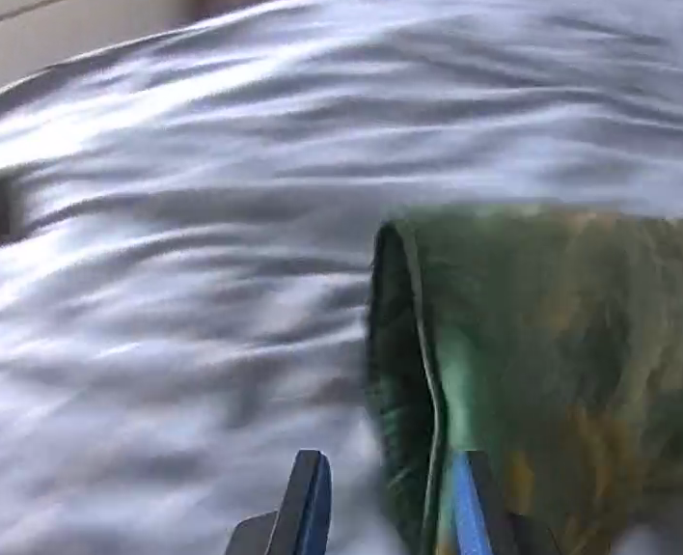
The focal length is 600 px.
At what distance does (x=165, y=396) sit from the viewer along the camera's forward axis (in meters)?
0.309

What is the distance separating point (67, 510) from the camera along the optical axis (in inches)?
9.97

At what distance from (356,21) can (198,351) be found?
702 millimetres

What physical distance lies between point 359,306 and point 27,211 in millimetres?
276

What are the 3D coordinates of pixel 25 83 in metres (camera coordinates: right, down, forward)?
(-0.401, -0.248, 0.649)

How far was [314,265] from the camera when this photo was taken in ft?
1.316

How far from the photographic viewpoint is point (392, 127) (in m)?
0.576

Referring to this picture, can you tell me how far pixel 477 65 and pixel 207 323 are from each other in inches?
23.59

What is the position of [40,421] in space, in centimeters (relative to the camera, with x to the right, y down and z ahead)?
(-16.6, 7.5, 28.9)

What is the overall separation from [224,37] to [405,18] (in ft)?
1.009

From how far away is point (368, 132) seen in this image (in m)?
0.561

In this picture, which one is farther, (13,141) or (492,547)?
(13,141)

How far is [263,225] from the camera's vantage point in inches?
16.87

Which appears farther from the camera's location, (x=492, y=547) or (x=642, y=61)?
(x=642, y=61)

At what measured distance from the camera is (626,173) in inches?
23.30

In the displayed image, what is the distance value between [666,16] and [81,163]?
138.5 cm

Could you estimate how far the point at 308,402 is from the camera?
12.60 inches

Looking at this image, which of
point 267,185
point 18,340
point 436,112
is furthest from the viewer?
point 436,112

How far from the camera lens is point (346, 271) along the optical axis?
40.2cm

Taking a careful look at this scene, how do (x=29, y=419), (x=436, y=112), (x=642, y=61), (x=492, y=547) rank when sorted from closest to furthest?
(x=492, y=547) → (x=29, y=419) → (x=436, y=112) → (x=642, y=61)

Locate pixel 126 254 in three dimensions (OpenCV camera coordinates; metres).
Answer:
(-0.146, -0.017, 0.387)

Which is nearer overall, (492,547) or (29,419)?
(492,547)

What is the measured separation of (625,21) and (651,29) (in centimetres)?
6.8
